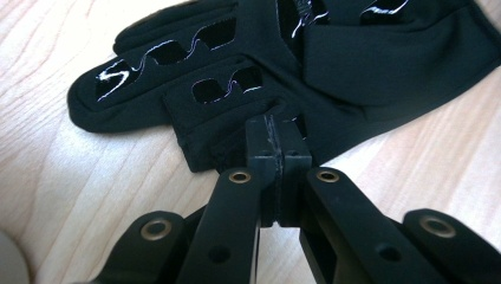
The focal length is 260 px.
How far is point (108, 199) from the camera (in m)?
0.11
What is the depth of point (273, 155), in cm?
8.1
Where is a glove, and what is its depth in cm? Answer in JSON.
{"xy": [343, 66], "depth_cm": 12.1}
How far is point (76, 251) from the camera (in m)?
0.10
